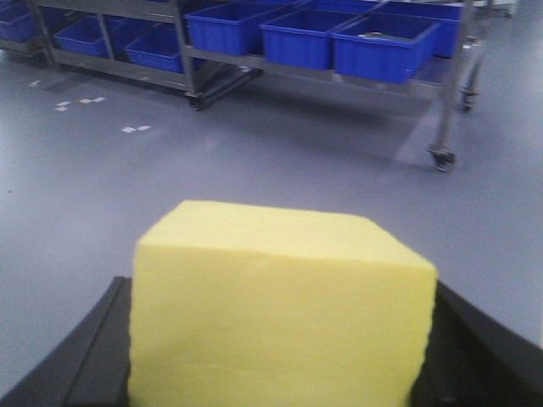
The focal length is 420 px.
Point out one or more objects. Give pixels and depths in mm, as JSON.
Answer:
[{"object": "yellow foam block", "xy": [280, 305], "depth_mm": 83}]

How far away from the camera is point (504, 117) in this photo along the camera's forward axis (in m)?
2.25

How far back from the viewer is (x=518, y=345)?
0.276ft

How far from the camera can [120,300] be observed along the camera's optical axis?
0.10 metres

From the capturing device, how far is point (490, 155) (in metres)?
1.97

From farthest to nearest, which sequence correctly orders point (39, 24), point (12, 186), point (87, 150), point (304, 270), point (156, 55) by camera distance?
point (39, 24) > point (156, 55) > point (87, 150) > point (12, 186) > point (304, 270)

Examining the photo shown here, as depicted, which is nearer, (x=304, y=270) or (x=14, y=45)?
(x=304, y=270)

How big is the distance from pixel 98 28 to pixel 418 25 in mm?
2290

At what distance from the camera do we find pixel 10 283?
146.9 cm

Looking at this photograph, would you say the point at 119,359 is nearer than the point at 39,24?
Yes

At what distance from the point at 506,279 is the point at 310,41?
3.957 ft

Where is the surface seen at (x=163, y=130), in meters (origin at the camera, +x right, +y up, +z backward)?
(-0.595, 0.326, -2.317)

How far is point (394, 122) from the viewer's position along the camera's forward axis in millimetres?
2266

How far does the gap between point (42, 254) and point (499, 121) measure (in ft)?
7.28

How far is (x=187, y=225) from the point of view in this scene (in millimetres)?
91

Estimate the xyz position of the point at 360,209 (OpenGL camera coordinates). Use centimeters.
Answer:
(36.2, -8.1, -171.2)

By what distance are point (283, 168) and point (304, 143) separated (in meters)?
0.24

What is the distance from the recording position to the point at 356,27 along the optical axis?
1939 mm
